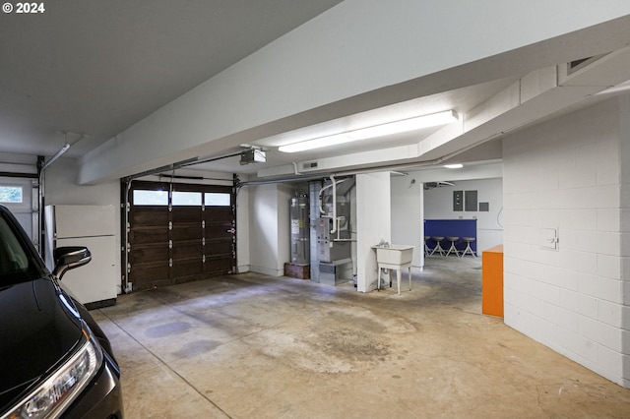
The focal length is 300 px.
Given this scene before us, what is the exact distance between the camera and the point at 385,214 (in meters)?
6.45

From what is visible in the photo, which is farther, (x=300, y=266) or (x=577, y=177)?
(x=300, y=266)

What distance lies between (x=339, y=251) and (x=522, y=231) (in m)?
3.63

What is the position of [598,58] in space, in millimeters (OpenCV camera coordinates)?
(1440, -769, 1544)

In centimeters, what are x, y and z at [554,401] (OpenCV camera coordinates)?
(191, 153, 241)

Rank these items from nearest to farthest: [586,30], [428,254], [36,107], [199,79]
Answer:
[586,30] → [199,79] → [36,107] → [428,254]

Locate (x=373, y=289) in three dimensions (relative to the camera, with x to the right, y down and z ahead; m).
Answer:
(1.15, 1.57, 5.95)

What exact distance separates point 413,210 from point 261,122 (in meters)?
6.97

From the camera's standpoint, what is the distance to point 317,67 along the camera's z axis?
1.60 metres

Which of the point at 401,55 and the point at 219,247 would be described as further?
the point at 219,247

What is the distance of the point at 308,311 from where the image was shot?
4746mm

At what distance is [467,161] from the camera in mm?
4867

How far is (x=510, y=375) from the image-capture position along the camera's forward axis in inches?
110

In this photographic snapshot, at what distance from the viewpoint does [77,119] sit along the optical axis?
320 centimetres

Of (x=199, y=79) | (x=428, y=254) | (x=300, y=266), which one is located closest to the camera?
(x=199, y=79)

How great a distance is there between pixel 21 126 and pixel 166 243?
3.60 m

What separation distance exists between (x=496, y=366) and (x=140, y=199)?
6619 mm

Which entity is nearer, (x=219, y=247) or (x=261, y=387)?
(x=261, y=387)

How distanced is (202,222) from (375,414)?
6.01 meters

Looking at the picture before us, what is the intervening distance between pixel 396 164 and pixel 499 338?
110 inches

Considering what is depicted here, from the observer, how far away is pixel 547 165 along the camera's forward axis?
3402 mm

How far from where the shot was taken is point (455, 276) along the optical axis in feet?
23.2

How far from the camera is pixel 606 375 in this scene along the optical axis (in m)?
2.71
